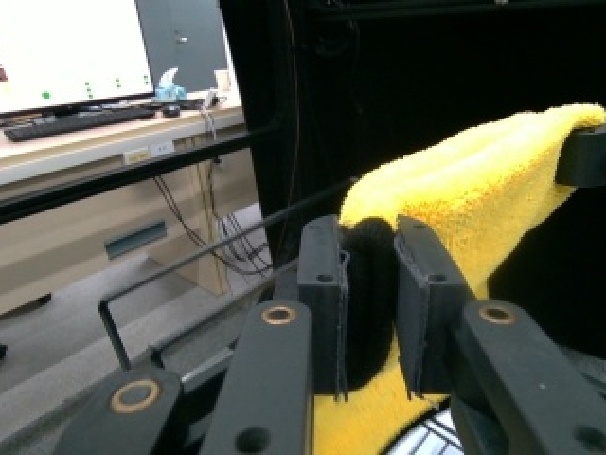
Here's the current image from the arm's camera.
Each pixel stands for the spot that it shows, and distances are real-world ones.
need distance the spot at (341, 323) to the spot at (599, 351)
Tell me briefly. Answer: approx 4.7 feet
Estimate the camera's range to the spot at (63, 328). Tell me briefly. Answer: I'd estimate 5.4 feet.
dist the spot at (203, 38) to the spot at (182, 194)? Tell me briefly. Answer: Around 13.5 feet, point to point.
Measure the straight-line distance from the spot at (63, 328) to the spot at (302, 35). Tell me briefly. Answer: Approximately 4.6 feet.
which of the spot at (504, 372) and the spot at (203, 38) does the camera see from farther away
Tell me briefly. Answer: The more distant is the spot at (203, 38).
